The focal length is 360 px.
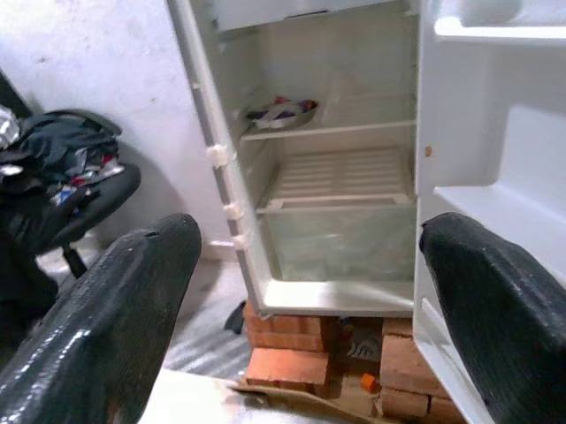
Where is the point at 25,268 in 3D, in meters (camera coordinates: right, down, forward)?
(-0.641, 0.147, 0.883)

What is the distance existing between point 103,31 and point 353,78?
78.5cm

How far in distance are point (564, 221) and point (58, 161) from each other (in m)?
1.161

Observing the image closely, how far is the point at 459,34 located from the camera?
38.9 centimetres

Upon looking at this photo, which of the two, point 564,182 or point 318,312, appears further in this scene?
point 318,312

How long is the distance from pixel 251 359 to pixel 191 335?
0.283m

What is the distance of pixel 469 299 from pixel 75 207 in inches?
42.43

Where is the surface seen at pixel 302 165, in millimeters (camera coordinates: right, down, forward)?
(50, -112, 926)

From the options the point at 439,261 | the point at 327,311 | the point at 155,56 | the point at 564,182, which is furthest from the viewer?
the point at 155,56

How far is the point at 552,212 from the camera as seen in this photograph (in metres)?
0.382

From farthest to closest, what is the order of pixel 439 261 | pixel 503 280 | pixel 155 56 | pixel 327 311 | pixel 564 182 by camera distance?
pixel 155 56 > pixel 327 311 > pixel 564 182 > pixel 439 261 > pixel 503 280

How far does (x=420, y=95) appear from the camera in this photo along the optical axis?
0.437 metres

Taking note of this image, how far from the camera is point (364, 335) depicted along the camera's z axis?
0.998 meters

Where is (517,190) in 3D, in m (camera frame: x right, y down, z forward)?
(0.281, -0.022, 0.427)

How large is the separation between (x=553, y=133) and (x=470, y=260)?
1.311 feet

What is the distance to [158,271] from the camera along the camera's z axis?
0.246 feet

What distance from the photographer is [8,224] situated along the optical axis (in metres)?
0.857

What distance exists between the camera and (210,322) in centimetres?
115.8

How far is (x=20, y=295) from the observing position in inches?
35.05

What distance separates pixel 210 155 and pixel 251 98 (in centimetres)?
20.3

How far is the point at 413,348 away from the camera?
75.6 cm

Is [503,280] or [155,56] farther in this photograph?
[155,56]
